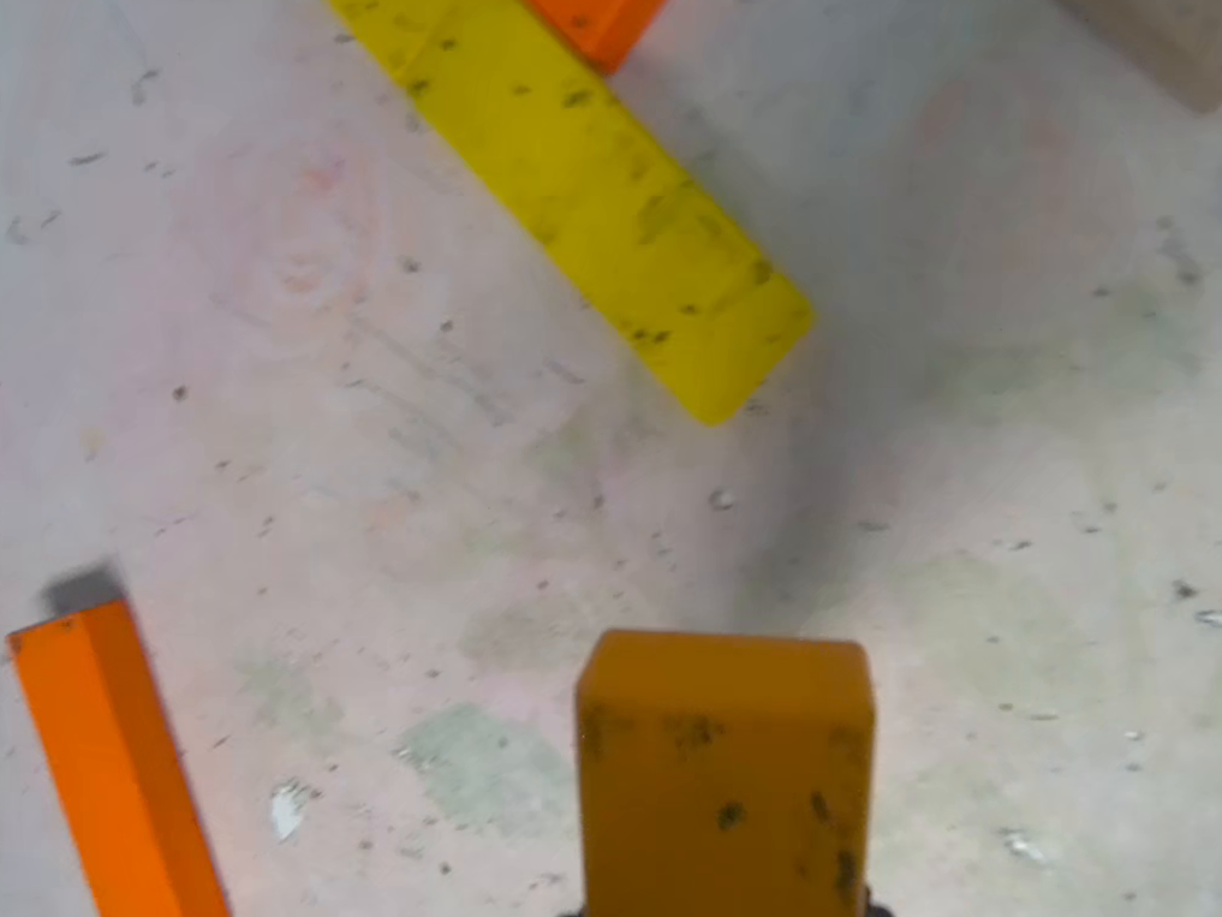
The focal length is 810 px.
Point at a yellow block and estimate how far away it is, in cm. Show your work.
Pixel: (530, 117)
Edge pixels: (414, 97), (521, 1)
Size in the image = sqrt((521 - 414)**2 + (97 - 1)**2) = 144 px
Actual size ~ 2.8 cm
Depth = focal length * actual size / size in the image = 810 * 2.8 / 144 = 15.8 cm
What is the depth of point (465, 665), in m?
0.20
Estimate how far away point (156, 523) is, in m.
0.22
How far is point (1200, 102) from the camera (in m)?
0.14
